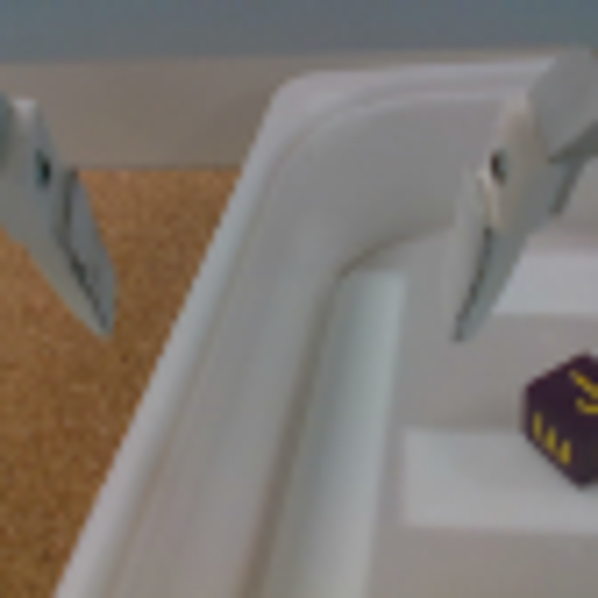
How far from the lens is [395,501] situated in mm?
321

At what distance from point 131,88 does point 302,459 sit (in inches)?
12.58

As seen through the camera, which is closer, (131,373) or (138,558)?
(138,558)

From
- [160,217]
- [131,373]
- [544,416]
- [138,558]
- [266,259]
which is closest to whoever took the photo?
[138,558]

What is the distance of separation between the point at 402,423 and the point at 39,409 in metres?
0.20

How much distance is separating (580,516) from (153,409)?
6.89 inches

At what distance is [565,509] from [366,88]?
0.24 metres

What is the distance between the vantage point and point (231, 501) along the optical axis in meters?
0.31

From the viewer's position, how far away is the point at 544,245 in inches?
16.44

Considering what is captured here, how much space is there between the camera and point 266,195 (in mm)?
368

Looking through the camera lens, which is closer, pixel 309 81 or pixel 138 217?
pixel 309 81

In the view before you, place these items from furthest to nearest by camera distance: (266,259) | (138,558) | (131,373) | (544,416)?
1. (131,373)
2. (266,259)
3. (544,416)
4. (138,558)

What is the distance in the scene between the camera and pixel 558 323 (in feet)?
1.23

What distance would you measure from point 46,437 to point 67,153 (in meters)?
0.27

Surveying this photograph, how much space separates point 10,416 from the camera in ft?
1.34

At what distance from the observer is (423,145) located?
1.350ft

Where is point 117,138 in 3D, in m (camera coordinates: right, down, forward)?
(-0.141, -0.121, 0.562)

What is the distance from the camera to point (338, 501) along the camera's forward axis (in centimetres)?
32.6

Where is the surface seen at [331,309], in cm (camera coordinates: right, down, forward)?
(1.4, 0.5, 41.2)

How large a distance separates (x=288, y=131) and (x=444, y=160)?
89 millimetres

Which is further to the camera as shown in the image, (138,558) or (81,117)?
(81,117)

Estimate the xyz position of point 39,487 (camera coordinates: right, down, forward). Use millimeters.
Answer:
(-132, 93, 373)

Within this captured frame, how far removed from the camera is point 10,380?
429 millimetres
